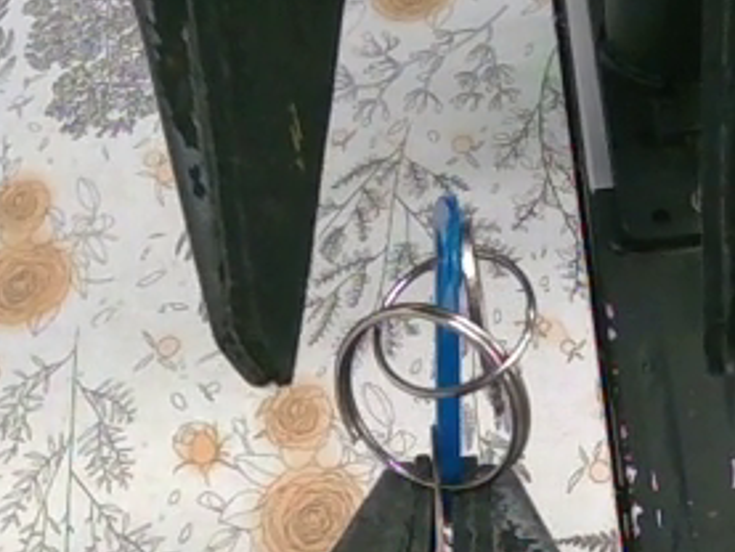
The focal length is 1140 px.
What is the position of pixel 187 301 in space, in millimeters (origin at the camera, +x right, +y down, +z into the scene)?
(-72, 11, 472)

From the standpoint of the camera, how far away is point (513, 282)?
44.1 cm

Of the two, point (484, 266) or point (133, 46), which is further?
point (133, 46)

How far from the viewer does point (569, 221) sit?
1.495ft

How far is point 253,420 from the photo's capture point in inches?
17.13

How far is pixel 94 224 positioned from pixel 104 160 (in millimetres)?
34

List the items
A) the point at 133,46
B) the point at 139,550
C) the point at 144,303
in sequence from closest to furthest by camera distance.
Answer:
the point at 139,550, the point at 144,303, the point at 133,46

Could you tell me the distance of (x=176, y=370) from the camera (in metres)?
0.455

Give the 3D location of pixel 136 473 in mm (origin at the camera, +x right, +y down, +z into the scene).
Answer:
(-85, 74, 433)

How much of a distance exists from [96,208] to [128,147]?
34mm

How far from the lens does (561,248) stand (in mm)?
449

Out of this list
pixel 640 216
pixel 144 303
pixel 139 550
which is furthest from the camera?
pixel 144 303

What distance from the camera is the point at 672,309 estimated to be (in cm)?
42.4

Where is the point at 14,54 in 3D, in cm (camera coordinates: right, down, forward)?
(-16.7, -10.5, 56.9)

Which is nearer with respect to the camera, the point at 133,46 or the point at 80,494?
the point at 80,494

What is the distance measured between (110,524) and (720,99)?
357mm

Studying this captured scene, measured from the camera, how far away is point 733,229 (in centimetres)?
11.1

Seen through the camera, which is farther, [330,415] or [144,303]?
[144,303]

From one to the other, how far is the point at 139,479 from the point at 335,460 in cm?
7.5

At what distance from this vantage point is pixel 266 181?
0.440ft

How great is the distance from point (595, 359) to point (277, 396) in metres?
0.121

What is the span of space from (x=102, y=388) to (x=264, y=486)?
0.082 m

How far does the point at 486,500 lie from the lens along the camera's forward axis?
0.123m
